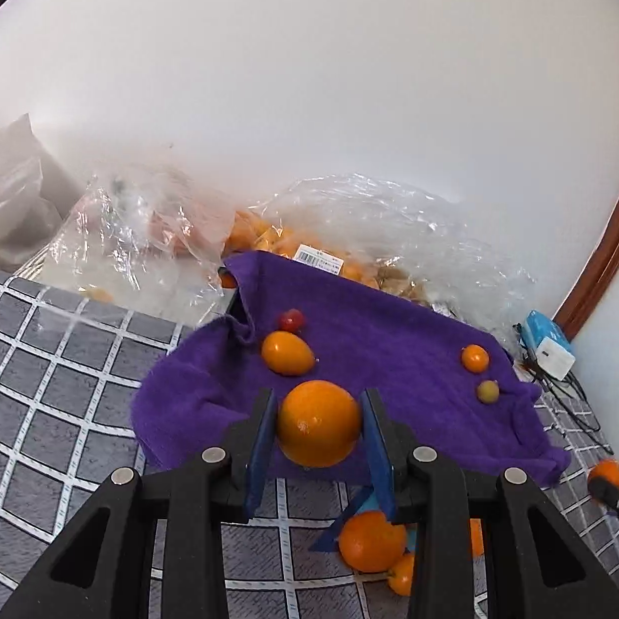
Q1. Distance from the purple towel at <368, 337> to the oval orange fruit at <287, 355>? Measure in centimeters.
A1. Estimated: 12.3 centimeters.

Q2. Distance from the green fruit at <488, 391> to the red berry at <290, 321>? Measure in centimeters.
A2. Estimated: 22.3 centimeters.

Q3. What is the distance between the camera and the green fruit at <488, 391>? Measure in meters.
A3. 0.291 meters.

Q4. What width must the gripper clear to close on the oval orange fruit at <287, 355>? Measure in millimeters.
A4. About 40 millimeters, judging by the image.

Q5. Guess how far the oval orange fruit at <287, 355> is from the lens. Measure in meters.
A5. Roughly 0.220 meters from the viewpoint.

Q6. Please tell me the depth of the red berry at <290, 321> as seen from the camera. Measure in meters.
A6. Its depth is about 0.266 meters.

